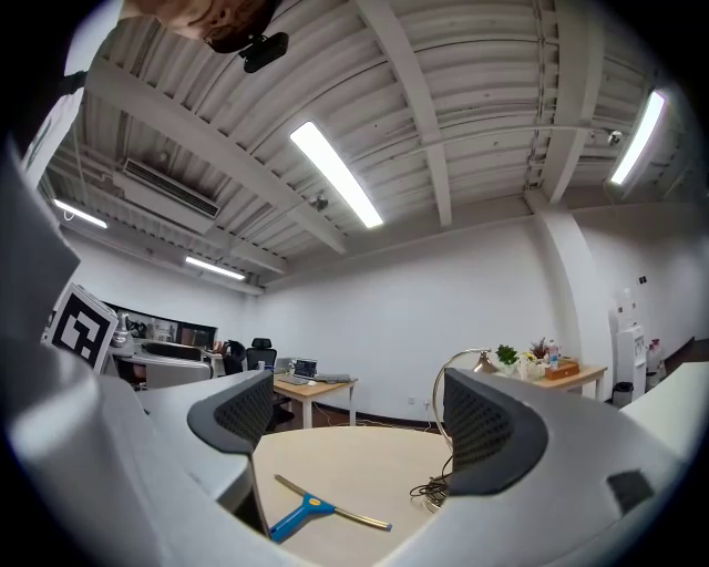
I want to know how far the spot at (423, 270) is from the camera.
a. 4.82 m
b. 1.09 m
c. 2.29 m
c
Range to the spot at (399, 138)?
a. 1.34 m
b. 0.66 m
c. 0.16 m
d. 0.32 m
a
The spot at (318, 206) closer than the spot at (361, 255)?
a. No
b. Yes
b
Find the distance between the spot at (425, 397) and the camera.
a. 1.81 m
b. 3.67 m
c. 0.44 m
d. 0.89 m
a
